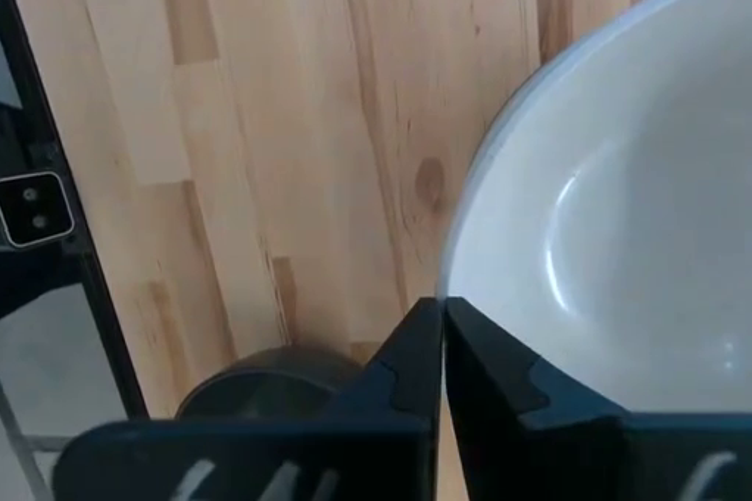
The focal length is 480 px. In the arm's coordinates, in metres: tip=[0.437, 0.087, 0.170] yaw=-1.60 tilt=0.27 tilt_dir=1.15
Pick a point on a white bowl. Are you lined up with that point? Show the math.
White bowl: at (654, 245)
Going straight down, the gripper lands at: (495, 199)
Error right in the image ≈ 0.055 m
Error up in the image ≈ 0.007 m (as if seen from straight overhead; perspective puts the point's pixel below the landing spot)
Image right, in the arm's axes = (cos(yaw), sin(yaw)) = (cos(-1.60), sin(-1.60)) = (-0.029, -1.000)
Image up, in the arm's axes = (-sin(yaw), cos(yaw)) = (1.000, -0.029)
Move = error right × image right + error up × image up = 0.055 × (-0.029, -1.000) + 0.007 × (1.000, -0.029) = (0.005, -0.055) m
New position = tip + move = (0.437, 0.087) + (0.005, -0.055) = (0.442, 0.032) m
Length of the move = √(0.005² + (-0.055)²) = 0.055 m
Lined up (within 0.02 m)? 0.055 ≥ 0.02, so no
